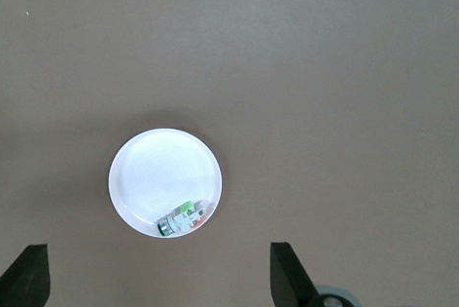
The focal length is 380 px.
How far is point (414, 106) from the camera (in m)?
0.608
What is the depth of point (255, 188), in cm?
63.0
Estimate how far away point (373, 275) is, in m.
0.649
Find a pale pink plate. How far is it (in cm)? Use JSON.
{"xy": [157, 175], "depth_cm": 62.3}
